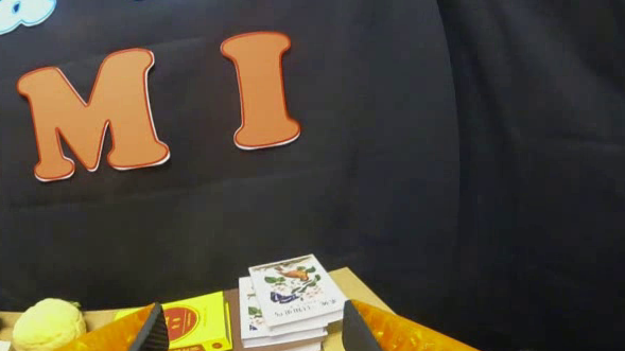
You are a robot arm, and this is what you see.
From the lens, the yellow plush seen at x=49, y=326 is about 45.7 cm away.
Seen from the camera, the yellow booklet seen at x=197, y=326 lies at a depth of 55.1 cm.
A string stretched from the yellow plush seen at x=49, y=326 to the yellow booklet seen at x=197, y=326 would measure 29.7 cm.
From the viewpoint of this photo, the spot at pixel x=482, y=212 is 94.4 cm away.
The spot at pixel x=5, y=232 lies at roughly 63.8 cm from the camera.
